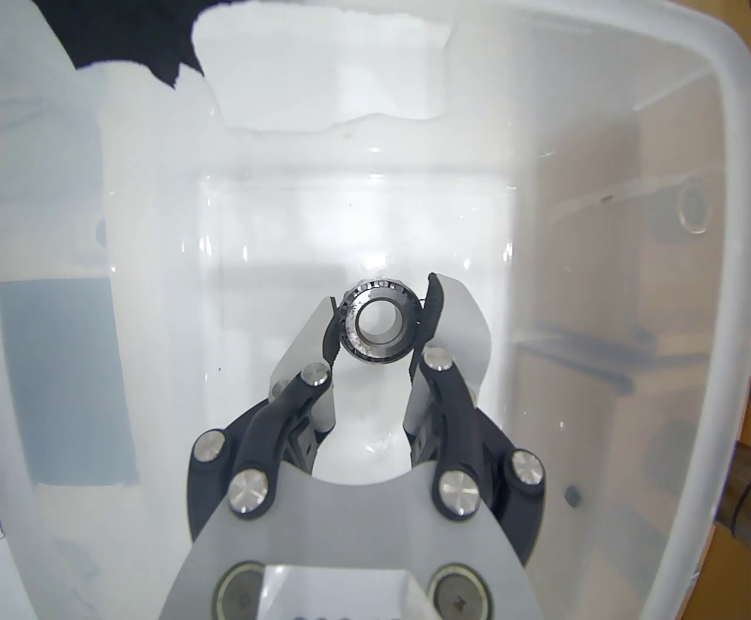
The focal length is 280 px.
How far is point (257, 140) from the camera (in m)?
0.141
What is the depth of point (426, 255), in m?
0.152
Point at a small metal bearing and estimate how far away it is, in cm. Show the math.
Position in the image: (384, 347)
Opposite edges: (371, 362), (386, 279)
Size in the image = √((386 − 371)² + (362 − 279)²) = 84 px
Physical size ≈ 3.7 cm
Distance from the camera = focal length × physical size ÷ size in the image = 280 × 3.7 ÷ 84 = 12.3 cm
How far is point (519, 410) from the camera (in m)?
0.156
